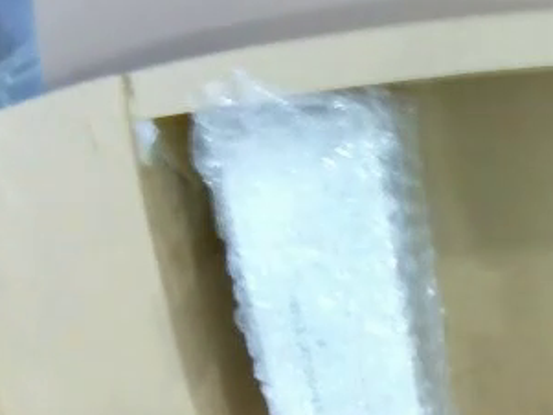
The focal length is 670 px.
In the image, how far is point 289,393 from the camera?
205mm

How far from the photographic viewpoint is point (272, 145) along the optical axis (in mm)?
187

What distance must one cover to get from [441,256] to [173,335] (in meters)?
0.12

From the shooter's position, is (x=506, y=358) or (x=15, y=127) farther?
(x=506, y=358)

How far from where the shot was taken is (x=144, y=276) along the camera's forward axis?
208mm

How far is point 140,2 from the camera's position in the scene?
10.94 inches

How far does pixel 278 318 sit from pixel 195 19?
13.8cm

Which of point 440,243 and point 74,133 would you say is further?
point 440,243

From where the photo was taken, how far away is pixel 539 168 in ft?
0.80

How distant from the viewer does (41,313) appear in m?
0.25

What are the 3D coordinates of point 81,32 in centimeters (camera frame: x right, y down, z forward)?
(-9.0, -8.0, 29.0)

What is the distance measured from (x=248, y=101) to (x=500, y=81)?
4.38 inches

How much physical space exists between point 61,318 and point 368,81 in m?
0.15

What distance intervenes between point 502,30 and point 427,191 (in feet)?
0.36

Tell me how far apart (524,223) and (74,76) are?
0.21 metres

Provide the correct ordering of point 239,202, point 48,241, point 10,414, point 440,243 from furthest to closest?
point 10,414
point 440,243
point 48,241
point 239,202

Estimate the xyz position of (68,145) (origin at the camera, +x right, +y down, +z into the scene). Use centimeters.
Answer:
(-6.9, -2.1, 21.4)

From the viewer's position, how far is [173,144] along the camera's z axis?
207mm

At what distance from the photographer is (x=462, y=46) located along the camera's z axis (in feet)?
0.52

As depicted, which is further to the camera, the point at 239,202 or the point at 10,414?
the point at 10,414

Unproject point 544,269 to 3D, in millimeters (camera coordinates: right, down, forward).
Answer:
(107, 24, 251)

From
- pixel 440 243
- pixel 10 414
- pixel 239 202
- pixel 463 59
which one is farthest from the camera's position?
pixel 10 414

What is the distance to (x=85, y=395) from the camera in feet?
0.80
